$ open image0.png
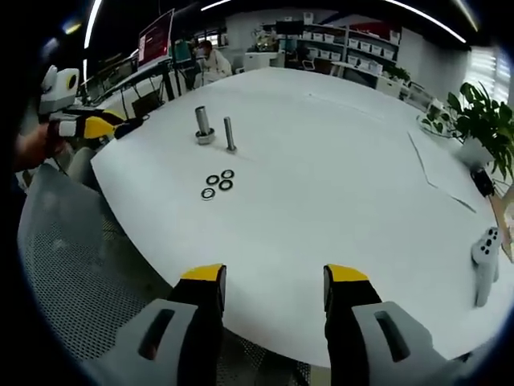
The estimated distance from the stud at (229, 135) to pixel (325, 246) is 20.2 cm.
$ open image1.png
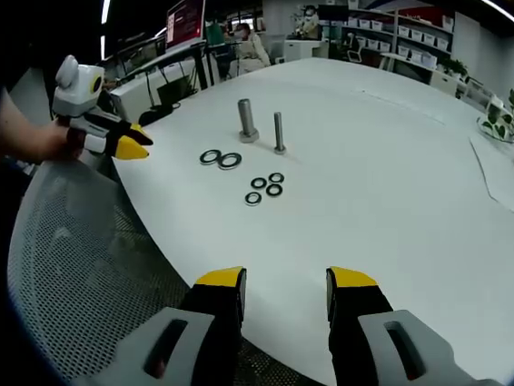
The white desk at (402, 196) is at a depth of 18.4 cm.
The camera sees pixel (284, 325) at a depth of 12.4 cm.
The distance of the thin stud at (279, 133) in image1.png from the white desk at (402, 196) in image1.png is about 18.2 cm.
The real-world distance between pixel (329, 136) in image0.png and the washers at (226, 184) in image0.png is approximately 21.4 cm.
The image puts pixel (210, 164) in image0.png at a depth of 24.7 cm.
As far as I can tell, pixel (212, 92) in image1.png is 56.1 cm from the camera.
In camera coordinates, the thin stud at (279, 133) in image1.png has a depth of 25.0 cm.
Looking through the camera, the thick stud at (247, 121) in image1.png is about 28.3 cm away.
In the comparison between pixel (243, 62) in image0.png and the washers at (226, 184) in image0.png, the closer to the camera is the washers at (226, 184) in image0.png.
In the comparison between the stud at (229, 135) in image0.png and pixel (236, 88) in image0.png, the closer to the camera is the stud at (229, 135) in image0.png.
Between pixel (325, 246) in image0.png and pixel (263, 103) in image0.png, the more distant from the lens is pixel (263, 103) in image0.png.
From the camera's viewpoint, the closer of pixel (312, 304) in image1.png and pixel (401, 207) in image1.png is pixel (312, 304) in image1.png.
